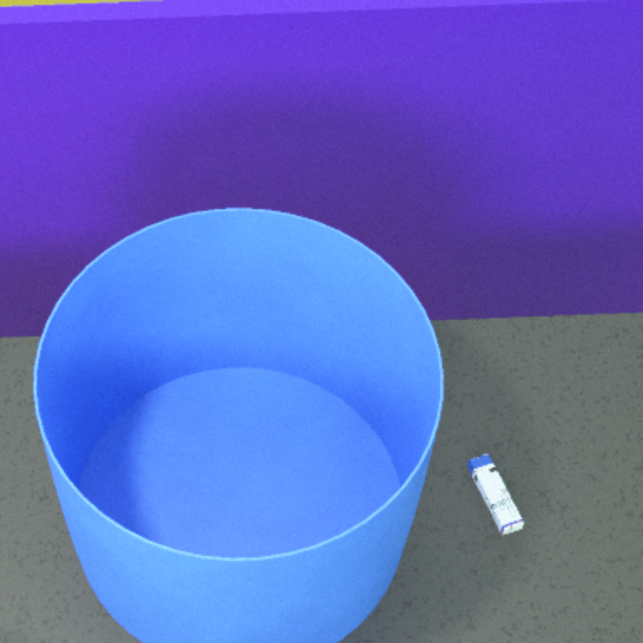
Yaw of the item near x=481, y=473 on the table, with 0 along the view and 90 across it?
26°.
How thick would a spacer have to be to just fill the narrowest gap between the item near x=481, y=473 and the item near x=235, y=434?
2.1 inches.
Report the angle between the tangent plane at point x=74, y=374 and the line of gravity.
1°.
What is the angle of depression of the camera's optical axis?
57°.
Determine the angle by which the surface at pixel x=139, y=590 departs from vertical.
1°.
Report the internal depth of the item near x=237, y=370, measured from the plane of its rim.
7.9 inches.
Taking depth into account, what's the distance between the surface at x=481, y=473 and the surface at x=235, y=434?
7.5 inches.
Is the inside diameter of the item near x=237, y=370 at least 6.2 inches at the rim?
Yes.
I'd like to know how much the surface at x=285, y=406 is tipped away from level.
0°.
